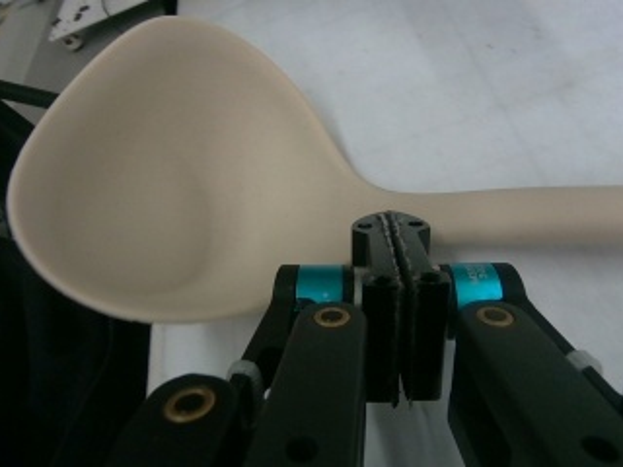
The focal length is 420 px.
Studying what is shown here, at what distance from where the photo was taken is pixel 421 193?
0.115 meters

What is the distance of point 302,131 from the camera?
0.148 meters

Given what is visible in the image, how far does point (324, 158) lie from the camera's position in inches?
5.35

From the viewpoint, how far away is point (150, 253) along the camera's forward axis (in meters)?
0.136

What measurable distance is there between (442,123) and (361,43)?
5.8cm

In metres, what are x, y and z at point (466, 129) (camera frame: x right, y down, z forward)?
(0.049, -0.033, 0.130)

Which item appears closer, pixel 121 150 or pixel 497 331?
pixel 497 331

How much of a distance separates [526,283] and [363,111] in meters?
0.082

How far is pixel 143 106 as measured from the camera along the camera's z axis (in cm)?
16.0

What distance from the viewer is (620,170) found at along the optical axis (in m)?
0.105

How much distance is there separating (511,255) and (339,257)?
0.043m

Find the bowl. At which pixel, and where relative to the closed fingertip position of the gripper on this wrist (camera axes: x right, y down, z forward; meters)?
[172,185], offset (-0.067, -0.025, 0.044)

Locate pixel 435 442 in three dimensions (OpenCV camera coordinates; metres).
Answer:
(0.026, 0.044, 0.086)

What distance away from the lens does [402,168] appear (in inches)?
5.17

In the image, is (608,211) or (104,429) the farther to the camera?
(104,429)

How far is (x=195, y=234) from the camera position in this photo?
0.476 ft

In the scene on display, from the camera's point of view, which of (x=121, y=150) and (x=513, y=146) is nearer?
(x=513, y=146)

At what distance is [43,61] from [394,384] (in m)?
2.183
